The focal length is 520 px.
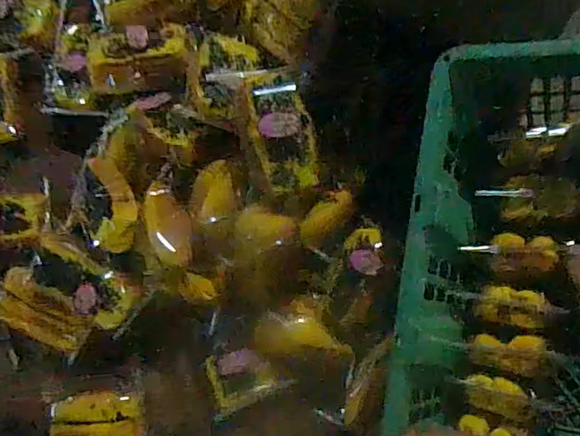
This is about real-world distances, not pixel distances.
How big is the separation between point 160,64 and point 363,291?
1.071 feet

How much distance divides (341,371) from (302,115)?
0.270m

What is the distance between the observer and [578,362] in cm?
42.6

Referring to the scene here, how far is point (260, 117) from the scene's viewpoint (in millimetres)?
529

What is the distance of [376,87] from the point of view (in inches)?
22.79

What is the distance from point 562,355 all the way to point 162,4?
556mm

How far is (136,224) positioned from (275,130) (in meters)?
0.188

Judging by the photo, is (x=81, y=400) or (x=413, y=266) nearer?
(x=413, y=266)

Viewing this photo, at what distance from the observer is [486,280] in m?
0.479

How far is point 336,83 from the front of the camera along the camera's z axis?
583mm

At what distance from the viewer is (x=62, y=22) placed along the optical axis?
0.731 m

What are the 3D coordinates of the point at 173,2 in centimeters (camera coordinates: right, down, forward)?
(-12.4, -23.2, 63.8)

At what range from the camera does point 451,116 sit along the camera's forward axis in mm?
476

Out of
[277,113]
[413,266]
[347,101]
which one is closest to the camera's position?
[413,266]

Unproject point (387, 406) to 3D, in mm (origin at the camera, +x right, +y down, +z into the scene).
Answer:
(81, 157, 415)

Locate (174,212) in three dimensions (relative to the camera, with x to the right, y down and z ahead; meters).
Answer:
(-0.122, -0.003, 0.589)

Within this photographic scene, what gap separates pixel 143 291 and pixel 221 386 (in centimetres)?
13.9

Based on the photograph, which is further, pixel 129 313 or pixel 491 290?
pixel 129 313

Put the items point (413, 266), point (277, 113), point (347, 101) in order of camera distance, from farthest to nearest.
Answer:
point (347, 101) > point (277, 113) > point (413, 266)

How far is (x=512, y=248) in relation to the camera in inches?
18.64

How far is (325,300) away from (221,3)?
0.344m

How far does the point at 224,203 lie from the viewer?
1.952 ft

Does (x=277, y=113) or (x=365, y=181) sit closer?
(x=277, y=113)
